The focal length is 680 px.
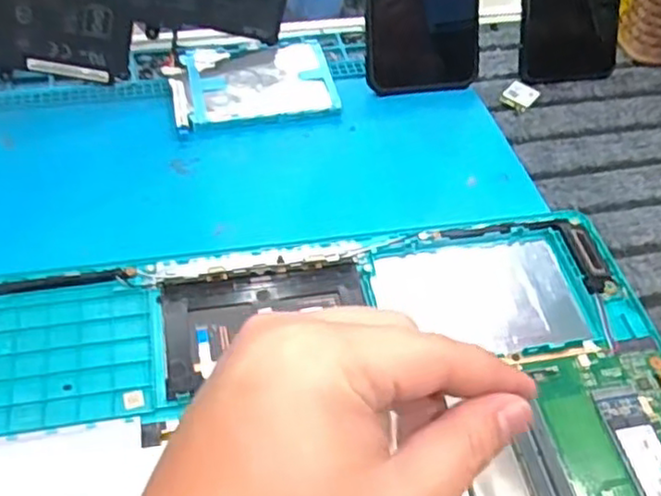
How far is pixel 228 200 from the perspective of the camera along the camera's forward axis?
0.41 meters

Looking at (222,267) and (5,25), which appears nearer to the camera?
(222,267)

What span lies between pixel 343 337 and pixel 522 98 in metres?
0.35

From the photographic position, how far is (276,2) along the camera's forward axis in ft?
1.61

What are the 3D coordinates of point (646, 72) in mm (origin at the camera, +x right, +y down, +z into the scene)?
(245, -136, 531)

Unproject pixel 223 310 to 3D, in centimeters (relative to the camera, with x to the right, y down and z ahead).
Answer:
(-5.6, 3.2, 35.5)

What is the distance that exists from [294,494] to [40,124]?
354 mm

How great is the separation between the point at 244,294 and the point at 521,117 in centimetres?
24.7

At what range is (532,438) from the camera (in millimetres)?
311

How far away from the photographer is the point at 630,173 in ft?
1.48

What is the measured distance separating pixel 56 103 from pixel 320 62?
0.18m

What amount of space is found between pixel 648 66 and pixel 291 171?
30.5 centimetres

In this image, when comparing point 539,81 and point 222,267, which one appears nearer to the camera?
point 222,267

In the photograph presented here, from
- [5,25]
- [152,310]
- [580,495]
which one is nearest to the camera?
[580,495]

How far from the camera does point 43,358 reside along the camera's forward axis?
1.094 feet

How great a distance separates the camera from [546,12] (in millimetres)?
493

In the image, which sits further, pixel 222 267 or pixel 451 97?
pixel 451 97

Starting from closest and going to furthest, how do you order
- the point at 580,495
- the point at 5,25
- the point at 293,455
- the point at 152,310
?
1. the point at 293,455
2. the point at 580,495
3. the point at 152,310
4. the point at 5,25

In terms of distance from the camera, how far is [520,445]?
1.007ft

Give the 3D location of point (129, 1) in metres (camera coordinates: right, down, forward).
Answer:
(-0.134, -0.164, 0.456)

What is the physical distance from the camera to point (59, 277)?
0.36m

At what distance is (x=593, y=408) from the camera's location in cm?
32.6

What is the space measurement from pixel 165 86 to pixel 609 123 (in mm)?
314
